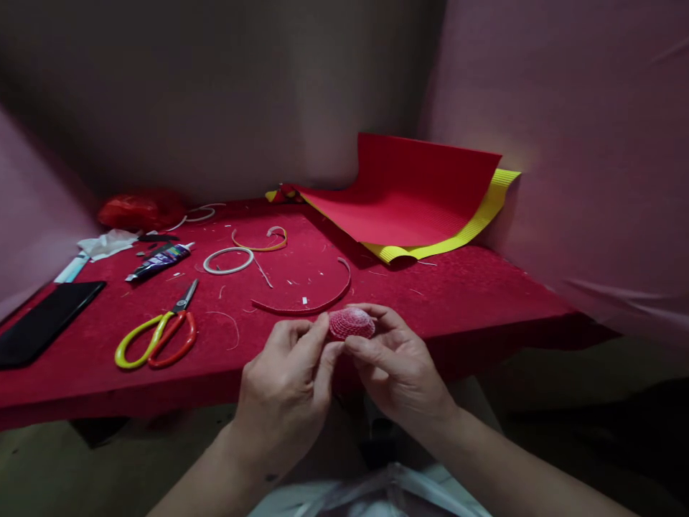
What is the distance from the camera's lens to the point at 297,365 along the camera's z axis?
15.2 centimetres

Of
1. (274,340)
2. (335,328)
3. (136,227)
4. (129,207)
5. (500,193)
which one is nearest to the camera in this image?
(274,340)

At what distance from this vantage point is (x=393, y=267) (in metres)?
0.377

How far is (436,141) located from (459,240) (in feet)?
0.908

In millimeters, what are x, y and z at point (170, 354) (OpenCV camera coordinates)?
(-203, 149, 246)

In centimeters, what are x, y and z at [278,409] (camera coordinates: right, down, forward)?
(-4.0, 12.2, 13.5)

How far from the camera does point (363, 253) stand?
407mm

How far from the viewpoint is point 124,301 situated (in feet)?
1.034

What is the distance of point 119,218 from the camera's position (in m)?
0.420

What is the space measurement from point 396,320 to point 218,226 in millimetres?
469

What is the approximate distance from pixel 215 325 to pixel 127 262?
287 millimetres

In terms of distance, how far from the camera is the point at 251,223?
1.653ft

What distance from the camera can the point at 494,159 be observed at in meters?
0.341

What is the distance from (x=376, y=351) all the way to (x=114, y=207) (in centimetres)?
57.8

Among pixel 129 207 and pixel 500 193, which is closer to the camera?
pixel 500 193

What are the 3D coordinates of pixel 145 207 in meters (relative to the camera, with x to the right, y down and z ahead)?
(-0.431, -0.149, 0.447)

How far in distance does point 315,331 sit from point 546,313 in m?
0.298

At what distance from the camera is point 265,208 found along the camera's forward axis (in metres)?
0.564

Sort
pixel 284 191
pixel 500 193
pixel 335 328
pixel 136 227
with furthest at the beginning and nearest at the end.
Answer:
pixel 284 191
pixel 136 227
pixel 500 193
pixel 335 328

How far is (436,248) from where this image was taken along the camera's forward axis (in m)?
0.415

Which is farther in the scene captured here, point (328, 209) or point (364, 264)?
point (328, 209)

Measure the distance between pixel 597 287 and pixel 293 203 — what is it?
1.846 ft

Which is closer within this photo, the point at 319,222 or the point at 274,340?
the point at 274,340
